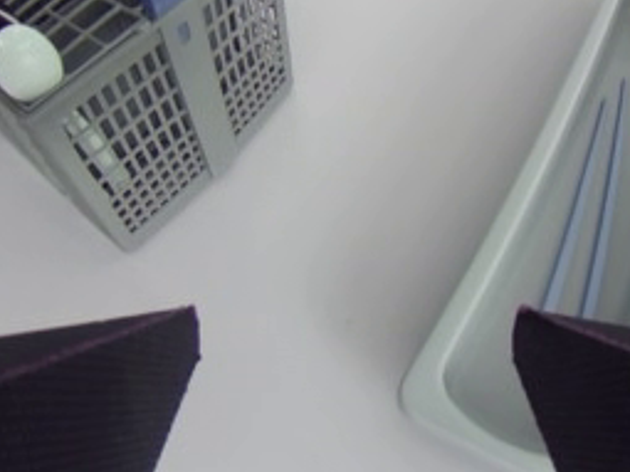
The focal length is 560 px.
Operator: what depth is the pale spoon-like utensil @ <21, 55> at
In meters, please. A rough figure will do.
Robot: 0.17 meters
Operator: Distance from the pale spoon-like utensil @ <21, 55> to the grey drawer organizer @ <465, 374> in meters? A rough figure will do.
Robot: 0.22 meters
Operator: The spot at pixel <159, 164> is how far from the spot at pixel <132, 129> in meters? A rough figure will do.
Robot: 0.04 meters
